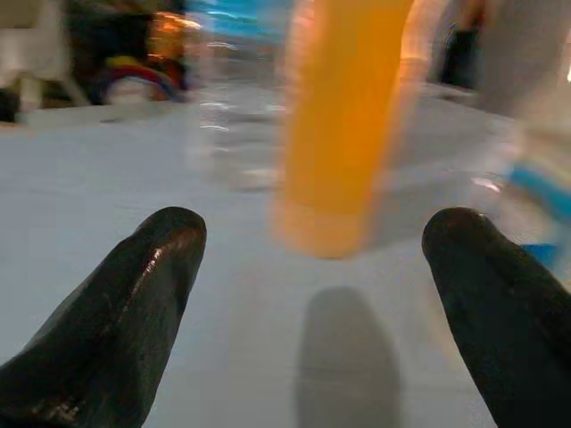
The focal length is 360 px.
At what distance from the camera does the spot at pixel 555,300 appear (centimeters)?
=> 6 centimeters
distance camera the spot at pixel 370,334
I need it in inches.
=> 6 inches
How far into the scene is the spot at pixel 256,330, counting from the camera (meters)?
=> 0.15 meters
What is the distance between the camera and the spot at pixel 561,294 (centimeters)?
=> 7 centimeters
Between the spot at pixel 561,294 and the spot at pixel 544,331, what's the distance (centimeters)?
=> 1 centimeter
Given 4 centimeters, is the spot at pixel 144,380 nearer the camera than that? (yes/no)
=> no
